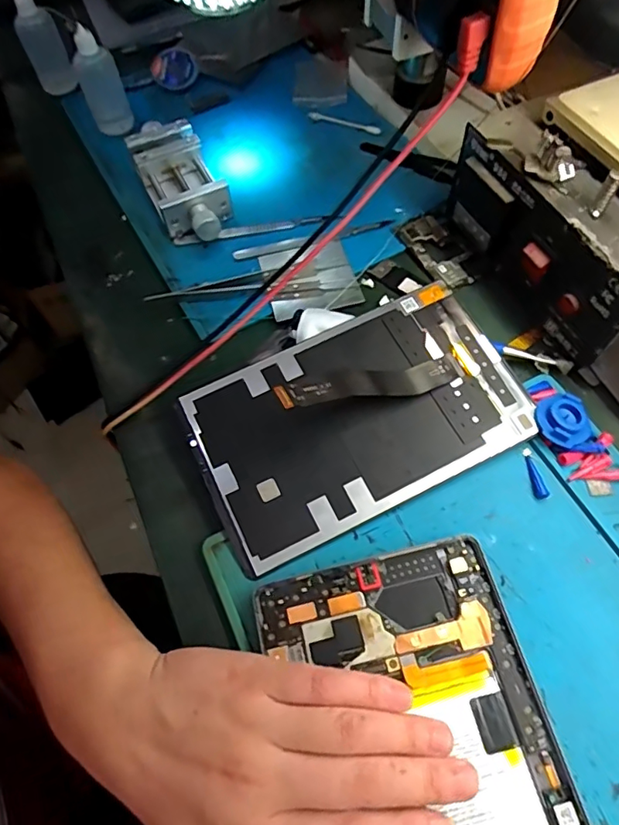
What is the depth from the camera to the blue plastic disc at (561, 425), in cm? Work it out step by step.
Edges: (552, 395), (575, 449)
Actual size parallel to the image plane ≈ 3.7 cm
Apparent size = √((575 - 552)² + (449 - 395)²) = 59 px
Focal length ≈ 520 px
Depth = focal length · actual size / apparent size = 520 · 3.7 / 59 = 32.6 cm
